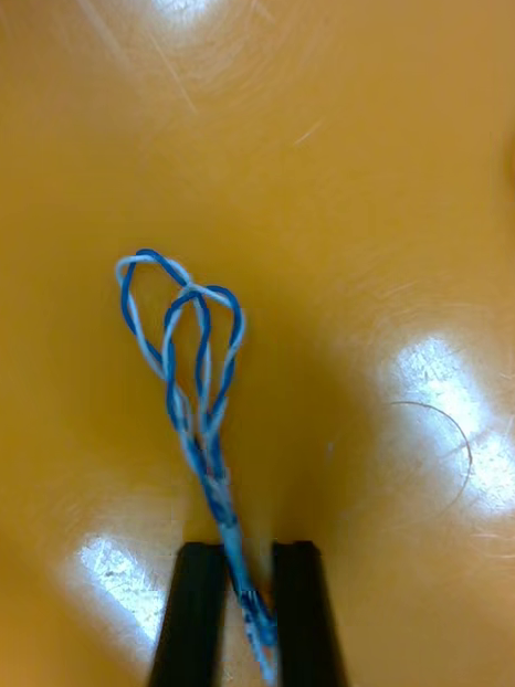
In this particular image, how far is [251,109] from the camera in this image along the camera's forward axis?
0.08 meters

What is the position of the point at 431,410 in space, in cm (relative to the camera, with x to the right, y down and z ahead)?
(3.6, 1.4, 9.2)

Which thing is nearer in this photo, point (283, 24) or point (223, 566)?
point (283, 24)

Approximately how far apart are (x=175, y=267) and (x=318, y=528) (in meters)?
0.07

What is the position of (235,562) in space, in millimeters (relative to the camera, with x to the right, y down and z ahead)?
(-5, 51, 100)

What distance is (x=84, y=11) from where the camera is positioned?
0.235 feet

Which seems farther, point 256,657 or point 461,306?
point 256,657

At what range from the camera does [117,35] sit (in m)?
0.07

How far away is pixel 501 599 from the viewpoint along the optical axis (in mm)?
106

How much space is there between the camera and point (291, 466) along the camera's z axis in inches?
3.74

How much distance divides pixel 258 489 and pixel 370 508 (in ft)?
0.09

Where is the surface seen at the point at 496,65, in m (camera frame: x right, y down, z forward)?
(0.041, -0.048, 0.075)

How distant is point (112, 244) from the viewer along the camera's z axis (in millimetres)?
82

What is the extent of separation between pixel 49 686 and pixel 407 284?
5.31 inches

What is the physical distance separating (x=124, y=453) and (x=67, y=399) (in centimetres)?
1.7

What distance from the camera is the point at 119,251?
8.2cm

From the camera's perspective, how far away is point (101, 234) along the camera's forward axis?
81mm

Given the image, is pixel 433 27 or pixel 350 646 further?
pixel 350 646

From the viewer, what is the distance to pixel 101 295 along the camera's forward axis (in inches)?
3.32

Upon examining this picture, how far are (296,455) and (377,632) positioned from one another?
55 millimetres
